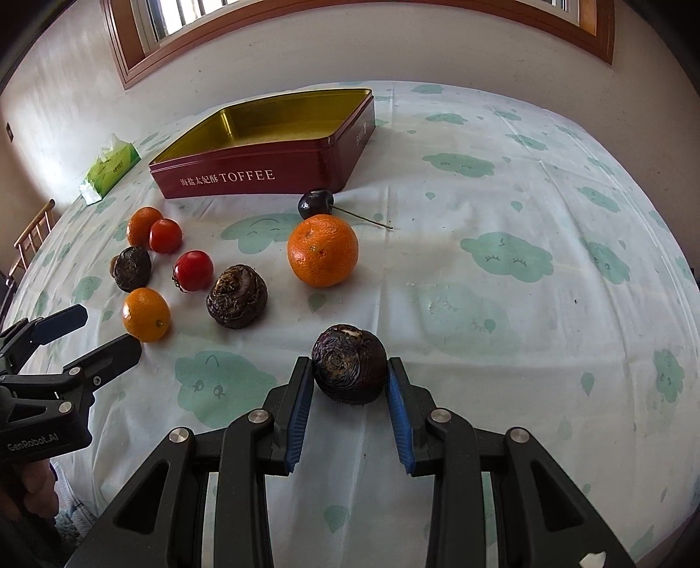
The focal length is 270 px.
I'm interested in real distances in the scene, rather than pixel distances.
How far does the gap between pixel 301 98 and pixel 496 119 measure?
0.298m

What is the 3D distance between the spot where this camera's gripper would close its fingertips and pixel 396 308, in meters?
0.043

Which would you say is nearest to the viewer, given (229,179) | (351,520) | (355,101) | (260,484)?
(260,484)

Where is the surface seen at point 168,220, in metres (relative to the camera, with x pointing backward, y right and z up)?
(-0.187, -0.155, 0.065)

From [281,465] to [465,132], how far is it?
0.376 meters

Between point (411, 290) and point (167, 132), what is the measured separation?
2.394ft

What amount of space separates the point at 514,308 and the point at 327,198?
0.472ft

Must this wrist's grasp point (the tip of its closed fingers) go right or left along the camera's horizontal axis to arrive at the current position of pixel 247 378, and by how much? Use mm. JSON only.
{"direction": "left", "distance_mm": 56}

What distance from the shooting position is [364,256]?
0.558 feet

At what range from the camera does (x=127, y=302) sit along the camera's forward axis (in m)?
0.133

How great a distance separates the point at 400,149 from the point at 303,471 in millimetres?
287

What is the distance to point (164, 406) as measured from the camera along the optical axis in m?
0.125

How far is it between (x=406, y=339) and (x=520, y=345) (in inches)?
2.64

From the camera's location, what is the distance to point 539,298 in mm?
141

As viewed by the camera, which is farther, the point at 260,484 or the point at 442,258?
the point at 442,258

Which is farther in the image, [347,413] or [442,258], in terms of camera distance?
[442,258]

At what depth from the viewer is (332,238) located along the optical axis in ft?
0.451

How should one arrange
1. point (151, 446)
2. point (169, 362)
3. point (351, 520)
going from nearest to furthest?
point (351, 520) → point (151, 446) → point (169, 362)

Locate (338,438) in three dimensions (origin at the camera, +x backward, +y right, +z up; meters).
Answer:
(-0.112, -0.005, -0.066)

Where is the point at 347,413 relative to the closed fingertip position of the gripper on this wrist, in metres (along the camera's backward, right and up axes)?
(0.011, -0.002, -0.018)

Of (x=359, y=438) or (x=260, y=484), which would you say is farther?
(x=359, y=438)

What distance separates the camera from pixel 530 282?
14.8 cm

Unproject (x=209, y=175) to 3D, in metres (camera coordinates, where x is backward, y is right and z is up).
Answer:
(-0.217, -0.135, 0.117)

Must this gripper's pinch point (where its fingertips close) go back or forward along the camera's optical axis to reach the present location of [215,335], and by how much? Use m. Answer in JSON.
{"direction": "forward", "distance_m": 0.020}

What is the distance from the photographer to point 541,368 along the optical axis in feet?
0.385

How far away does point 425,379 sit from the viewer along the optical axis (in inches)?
4.89

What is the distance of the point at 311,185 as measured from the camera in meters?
0.206
